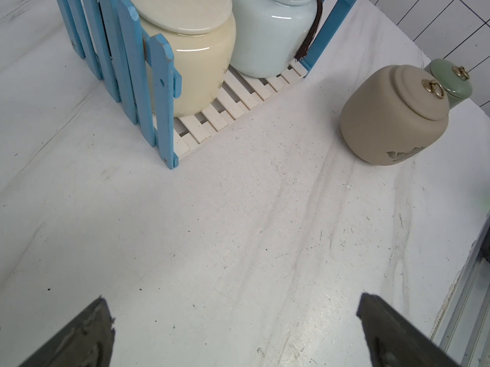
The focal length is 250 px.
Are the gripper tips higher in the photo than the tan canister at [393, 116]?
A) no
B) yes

A

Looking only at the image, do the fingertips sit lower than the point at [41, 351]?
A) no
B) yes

A

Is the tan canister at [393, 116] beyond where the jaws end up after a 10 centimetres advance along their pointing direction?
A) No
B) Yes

B

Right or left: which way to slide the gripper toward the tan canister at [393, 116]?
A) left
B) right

B

